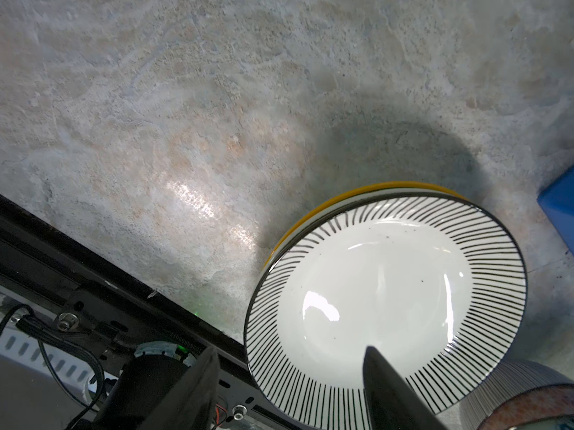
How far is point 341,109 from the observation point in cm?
17.3

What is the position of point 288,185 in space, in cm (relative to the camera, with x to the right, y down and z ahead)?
(0.1, -2.1, 18.9)

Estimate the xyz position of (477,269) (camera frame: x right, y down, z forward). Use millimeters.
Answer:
(143, 38, 179)

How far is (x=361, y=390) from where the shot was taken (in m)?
0.219

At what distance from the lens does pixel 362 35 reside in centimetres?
16.0

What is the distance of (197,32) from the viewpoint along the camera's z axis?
155 mm

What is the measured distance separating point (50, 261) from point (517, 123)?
1.256ft

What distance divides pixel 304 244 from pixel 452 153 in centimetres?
13.8

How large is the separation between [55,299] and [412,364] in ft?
1.058

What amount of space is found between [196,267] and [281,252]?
9.9 centimetres

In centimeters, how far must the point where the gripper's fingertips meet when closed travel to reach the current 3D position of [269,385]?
11.4

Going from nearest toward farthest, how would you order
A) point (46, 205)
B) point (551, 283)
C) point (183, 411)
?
point (183, 411) → point (46, 205) → point (551, 283)

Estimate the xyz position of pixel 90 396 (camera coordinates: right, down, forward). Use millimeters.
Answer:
(-201, 173, 245)

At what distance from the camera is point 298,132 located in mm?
177

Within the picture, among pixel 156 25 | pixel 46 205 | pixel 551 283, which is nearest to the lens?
pixel 156 25

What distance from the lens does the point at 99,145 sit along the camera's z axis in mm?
173

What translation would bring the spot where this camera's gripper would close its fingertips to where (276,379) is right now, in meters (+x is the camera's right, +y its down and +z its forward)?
(-0.008, 0.069, 0.096)

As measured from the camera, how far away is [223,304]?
0.726ft

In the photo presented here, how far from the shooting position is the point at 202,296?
0.217 m

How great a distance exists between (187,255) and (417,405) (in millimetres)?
184

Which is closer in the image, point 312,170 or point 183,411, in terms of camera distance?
point 183,411

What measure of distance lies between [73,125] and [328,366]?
0.266 m

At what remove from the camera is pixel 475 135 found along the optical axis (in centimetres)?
18.4

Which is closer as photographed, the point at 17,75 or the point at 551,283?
the point at 17,75

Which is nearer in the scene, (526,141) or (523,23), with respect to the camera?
(523,23)

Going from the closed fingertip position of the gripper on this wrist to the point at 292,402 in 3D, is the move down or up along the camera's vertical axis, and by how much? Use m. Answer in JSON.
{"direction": "down", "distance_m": 0.089}

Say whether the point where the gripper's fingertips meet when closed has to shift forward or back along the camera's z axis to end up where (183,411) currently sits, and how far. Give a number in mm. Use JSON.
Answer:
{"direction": "back", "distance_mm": 30}
